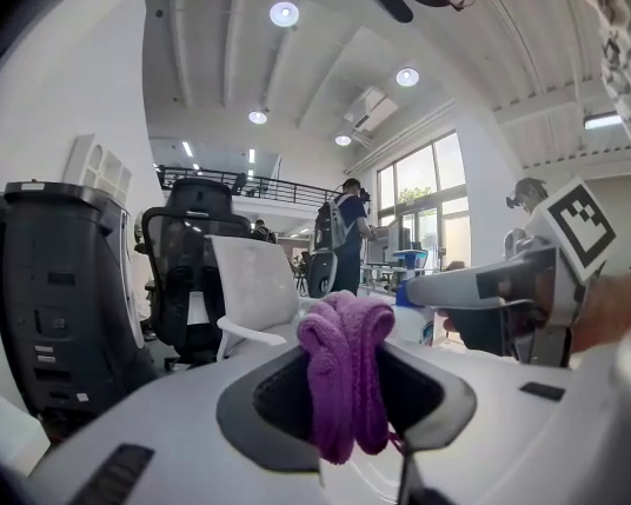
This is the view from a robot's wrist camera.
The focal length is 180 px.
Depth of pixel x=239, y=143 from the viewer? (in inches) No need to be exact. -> 208 in.
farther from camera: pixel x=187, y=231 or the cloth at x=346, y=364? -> Pixel x=187, y=231.
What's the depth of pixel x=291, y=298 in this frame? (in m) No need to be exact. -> 0.96 m.
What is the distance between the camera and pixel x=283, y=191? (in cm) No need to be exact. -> 590 cm.
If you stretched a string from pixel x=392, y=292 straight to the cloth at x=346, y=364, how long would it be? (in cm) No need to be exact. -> 216 cm.
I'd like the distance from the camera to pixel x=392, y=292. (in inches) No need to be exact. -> 78 in.
